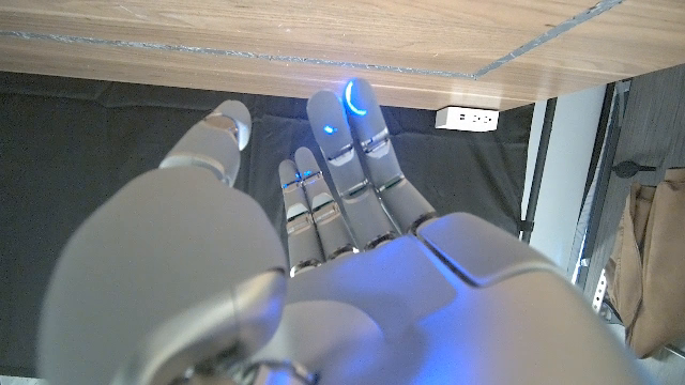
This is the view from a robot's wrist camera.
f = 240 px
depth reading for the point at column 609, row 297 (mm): 1363
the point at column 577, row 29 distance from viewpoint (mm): 262
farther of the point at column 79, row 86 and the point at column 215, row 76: point at column 79, row 86
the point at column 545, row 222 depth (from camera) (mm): 1559
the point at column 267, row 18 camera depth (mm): 286
